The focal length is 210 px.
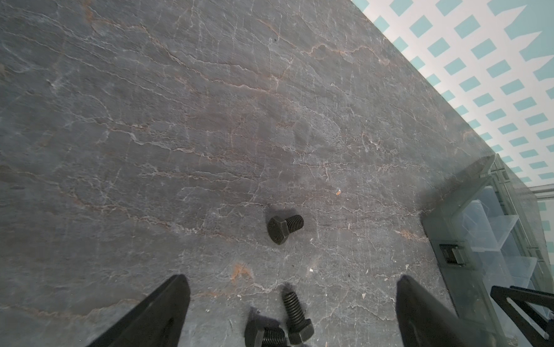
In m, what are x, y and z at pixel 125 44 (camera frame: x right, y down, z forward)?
(-0.131, -0.106, 0.189)

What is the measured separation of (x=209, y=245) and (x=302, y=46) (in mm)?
260

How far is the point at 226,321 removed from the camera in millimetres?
175

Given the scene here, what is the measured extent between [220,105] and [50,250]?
0.156 metres

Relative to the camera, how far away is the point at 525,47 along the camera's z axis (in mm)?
360

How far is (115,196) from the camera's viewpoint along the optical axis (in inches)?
6.41

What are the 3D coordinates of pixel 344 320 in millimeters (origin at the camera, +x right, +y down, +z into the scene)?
(71, 143, 220)

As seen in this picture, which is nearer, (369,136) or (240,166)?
(240,166)

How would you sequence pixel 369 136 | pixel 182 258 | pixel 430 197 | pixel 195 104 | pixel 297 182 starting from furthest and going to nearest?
pixel 430 197, pixel 369 136, pixel 297 182, pixel 195 104, pixel 182 258

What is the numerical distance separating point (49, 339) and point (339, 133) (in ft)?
0.978

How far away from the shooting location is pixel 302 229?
8.75 inches

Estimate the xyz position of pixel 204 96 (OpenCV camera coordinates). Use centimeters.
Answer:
(-7.0, -7.1, 20.9)

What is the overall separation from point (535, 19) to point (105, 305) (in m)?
0.672

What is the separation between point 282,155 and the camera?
232mm

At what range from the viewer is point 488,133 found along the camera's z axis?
0.526 metres

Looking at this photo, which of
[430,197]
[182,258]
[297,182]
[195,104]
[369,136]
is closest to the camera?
[182,258]

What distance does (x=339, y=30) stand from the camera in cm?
33.0

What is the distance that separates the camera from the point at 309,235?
0.736 feet

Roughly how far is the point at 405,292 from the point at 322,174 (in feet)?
0.569

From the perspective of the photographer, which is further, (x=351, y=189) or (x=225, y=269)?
(x=351, y=189)

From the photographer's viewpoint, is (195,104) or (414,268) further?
(414,268)

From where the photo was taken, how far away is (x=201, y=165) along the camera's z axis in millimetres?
194

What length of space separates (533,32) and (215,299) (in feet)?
2.060
